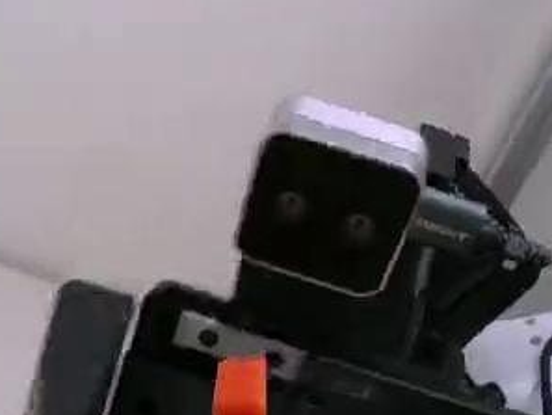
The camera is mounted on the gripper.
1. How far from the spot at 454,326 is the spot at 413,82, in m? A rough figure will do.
Somewhere around 0.64 m.
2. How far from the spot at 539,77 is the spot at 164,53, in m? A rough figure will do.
Somewhere around 0.44 m.
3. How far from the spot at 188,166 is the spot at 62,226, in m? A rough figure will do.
Somewhere around 0.18 m.
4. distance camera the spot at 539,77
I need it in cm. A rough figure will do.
About 86 cm.
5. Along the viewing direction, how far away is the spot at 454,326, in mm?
Approximately 280 mm.
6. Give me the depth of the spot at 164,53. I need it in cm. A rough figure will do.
That's 85 cm.
